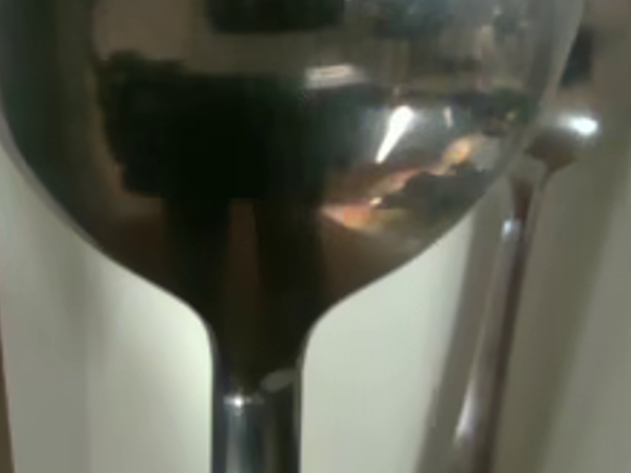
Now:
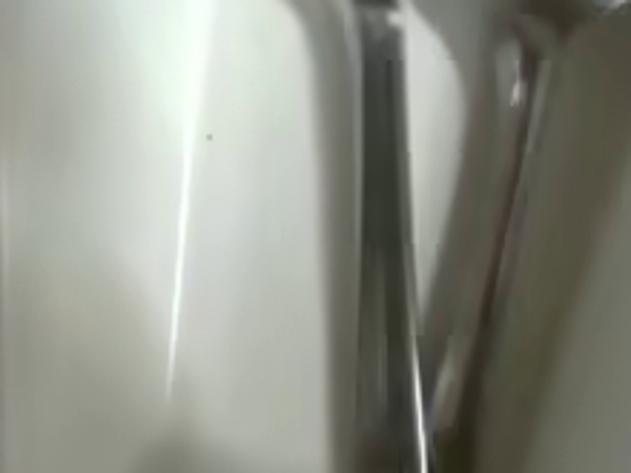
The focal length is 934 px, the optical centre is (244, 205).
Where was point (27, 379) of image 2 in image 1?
[108, 465]
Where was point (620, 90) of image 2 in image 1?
[585, 218]
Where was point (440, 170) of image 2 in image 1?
[443, 281]
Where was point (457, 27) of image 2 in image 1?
hidden
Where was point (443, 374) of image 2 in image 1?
[455, 445]
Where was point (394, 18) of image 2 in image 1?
moved
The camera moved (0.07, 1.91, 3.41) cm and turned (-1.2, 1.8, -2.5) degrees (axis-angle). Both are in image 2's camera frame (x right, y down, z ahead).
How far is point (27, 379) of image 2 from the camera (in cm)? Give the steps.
In image 1: (108, 465)
Lens distortion: small
Without the rotation = (108, 465) rotated by (1.2, -1.8, 2.5) degrees = (68, 439)
Disparity in y = 439 - 379 = 60 px
Pixels from centre = 439 - 205 = 234 px
Depth = (focal length × move down - pixels from centre × move ahead) / disparity = (934 × 1.91 - 234 × 3.41) / 60 = (1783.94 - 797.94) / 60 = 986 / 60 = 16.4 cm
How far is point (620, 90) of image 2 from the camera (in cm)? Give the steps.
In image 1: (585, 218)
Lens distortion: small
Without the rotation = (585, 218) rotated by (1.2, -1.8, 2.5) degrees = (552, 212)
Disparity in y = 212 - 90 = 122 px
Pixels from centre = 212 - 205 = 7 px
Depth = (focal length × move down - pixels from centre × move ahead) / disparity = (934 × 1.91 - 7 × 3.41) / 122 = (1783.94 - 23.87) / 122 = 1760.07 / 122 = 14.4 cm
